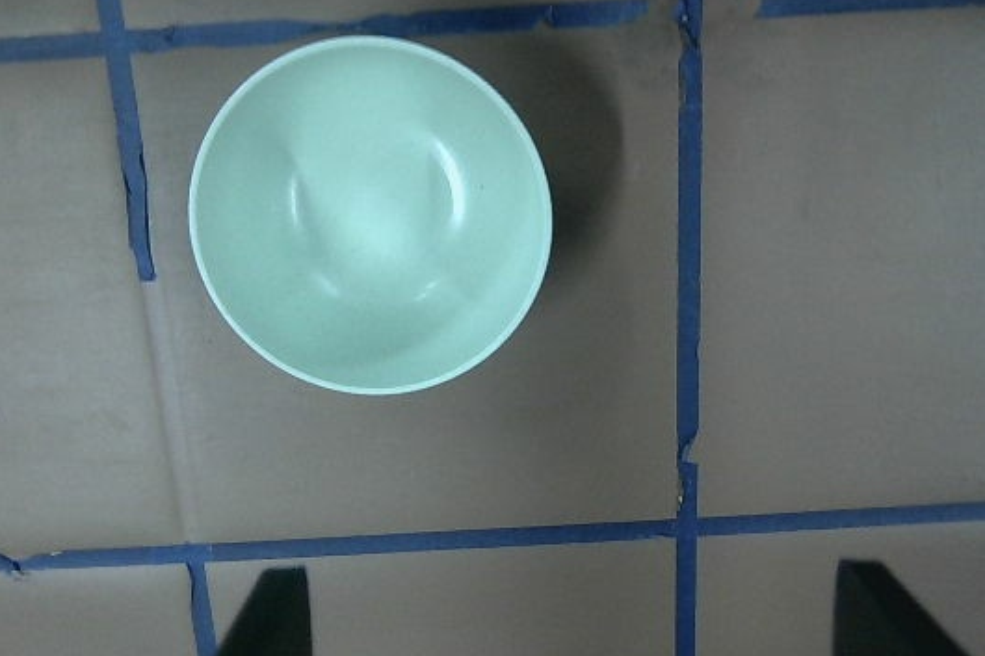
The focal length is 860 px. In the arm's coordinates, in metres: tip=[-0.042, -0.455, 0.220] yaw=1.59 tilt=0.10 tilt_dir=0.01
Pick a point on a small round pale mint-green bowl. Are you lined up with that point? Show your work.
Small round pale mint-green bowl: pixel (370, 190)
Spot straight below the gripper: (532, 305)
Error right in the picture ~ -0.068 m
Error up in the picture ~ 0.053 m
Picture right, in the arm's axes = (cos(yaw), sin(yaw)) = (cos(1.59), sin(1.59)) = (-0.019, 1.000)
Picture up, in the arm's axes = (-sin(yaw), cos(yaw)) = (-1.000, -0.019)
Move = error right * picture right + error up * picture up = -0.068 * (-0.019, 1.000) + 0.053 * (-1.000, -0.019) = (-0.052, -0.069) m
Goal = tip + move = (-0.042, -0.455) + (-0.052, -0.069) = (-0.094, -0.524) m
Length of the move = sqrt((-0.052)**2 + (-0.069)**2) = 0.086 m
Lined up (within 0.02 m)? 0.086 >= 0.02, so no
